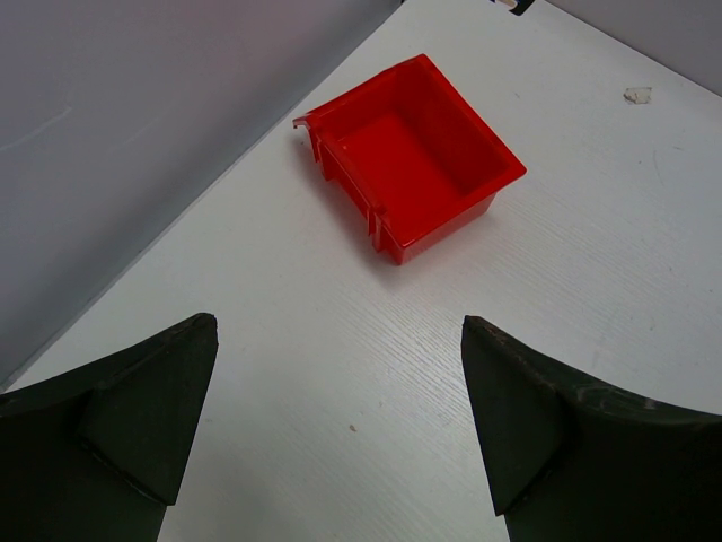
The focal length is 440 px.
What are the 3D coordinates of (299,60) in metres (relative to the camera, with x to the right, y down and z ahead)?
(-0.058, -0.237, 0.486)

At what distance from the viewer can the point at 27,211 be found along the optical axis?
0.342 metres

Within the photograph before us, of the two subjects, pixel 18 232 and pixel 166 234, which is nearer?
pixel 18 232

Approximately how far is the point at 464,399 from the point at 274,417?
0.158 meters

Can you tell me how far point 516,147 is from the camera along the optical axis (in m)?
0.440

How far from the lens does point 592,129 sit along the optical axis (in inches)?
17.44

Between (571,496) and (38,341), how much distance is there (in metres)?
0.499

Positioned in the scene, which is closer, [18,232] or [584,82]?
[18,232]

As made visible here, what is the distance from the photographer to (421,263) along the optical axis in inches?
15.95

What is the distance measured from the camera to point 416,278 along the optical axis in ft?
1.315

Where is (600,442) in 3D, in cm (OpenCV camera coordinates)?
(3.6, 2.4, 6.4)

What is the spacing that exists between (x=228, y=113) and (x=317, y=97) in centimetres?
9.4

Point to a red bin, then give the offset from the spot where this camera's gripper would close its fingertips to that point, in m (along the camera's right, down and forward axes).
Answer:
[412, 158], offset (0.064, -0.131, 0.287)

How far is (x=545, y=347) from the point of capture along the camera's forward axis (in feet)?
1.240

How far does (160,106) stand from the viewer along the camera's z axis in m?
0.380

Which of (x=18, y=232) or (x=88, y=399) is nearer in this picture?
(x=88, y=399)

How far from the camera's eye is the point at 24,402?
0.075 metres

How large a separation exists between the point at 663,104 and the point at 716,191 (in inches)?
4.09
